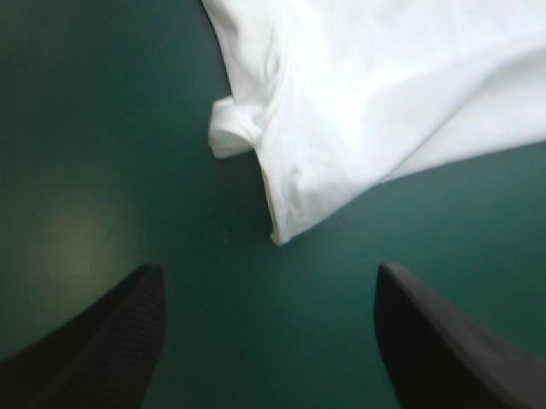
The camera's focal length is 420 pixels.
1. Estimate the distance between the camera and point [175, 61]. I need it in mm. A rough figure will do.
About 243 millimetres.
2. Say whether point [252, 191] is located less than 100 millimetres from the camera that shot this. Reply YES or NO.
NO.
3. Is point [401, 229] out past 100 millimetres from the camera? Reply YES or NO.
YES.
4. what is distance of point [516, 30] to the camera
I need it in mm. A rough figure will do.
About 248 millimetres.
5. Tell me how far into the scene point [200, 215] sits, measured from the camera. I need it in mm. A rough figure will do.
About 249 millimetres.
